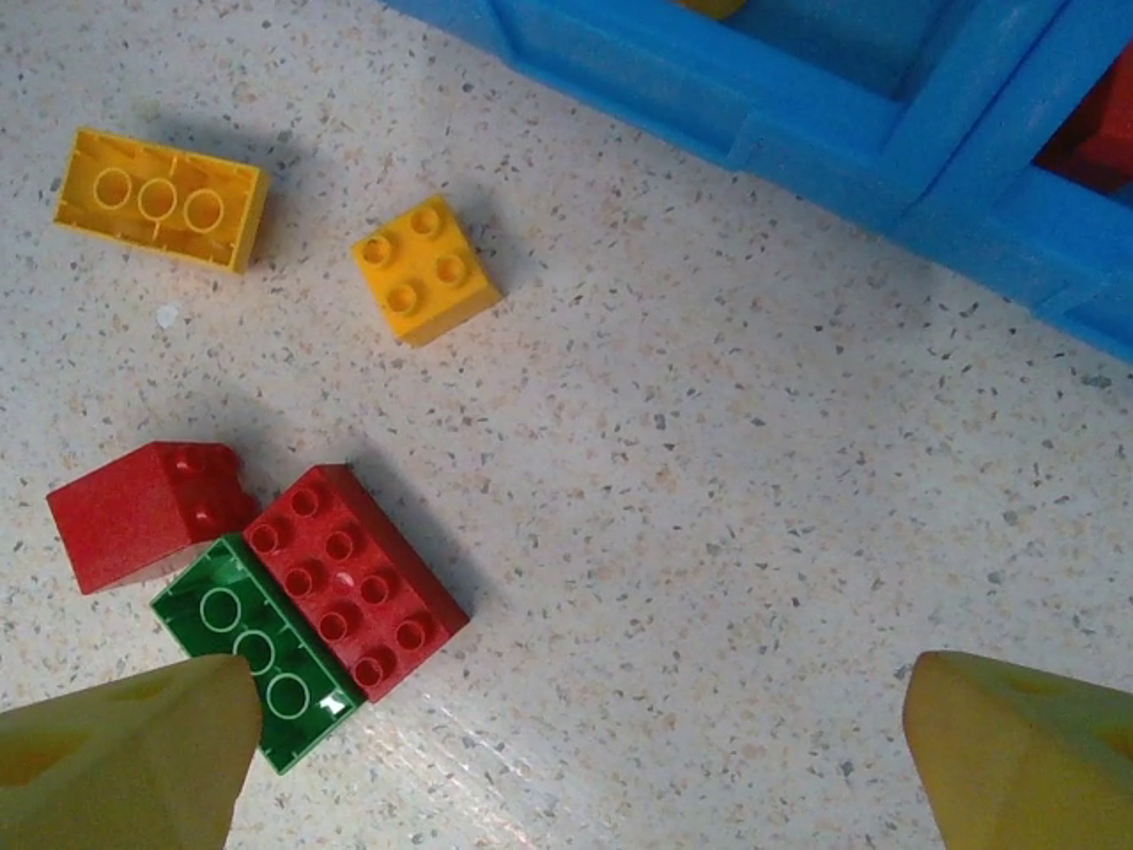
Operator: After trading the spots of the long yellow brick @ (x=161, y=199) and the red brick @ (x=356, y=574), which way would the long yellow brick @ (x=161, y=199) have moved in the picture, right or left?
Robot: Right.
Operator: Splitting the photo down the middle, which half would be safe to throw away if the long yellow brick @ (x=161, y=199) is needed, right or left?
Robot: Right.
Operator: Going straight to the red wedge from the red brick @ (x=356, y=574), does the wrist move toward the image's left or right side?
Robot: Left.
